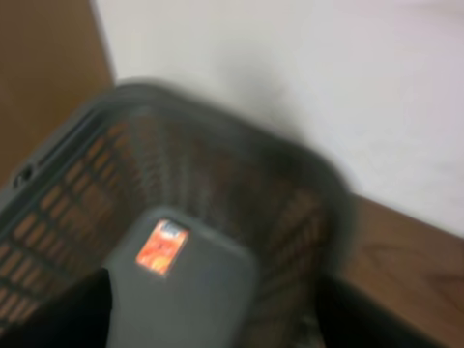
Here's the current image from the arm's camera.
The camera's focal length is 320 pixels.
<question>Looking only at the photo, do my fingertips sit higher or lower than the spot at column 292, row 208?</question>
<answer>In the photo, the fingertips appear lower than the spot at column 292, row 208.</answer>
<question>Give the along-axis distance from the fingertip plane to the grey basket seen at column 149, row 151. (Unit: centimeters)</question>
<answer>30.8 centimeters from the fingertips.</answer>
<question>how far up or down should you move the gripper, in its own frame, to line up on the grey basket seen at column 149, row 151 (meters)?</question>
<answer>It's 0.081 meters down in the gripper's frame.</answer>
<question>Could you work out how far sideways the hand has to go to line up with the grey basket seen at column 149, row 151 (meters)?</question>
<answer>Close to 0.080 meters to the left.</answer>
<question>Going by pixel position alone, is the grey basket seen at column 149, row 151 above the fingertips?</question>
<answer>Yes.</answer>
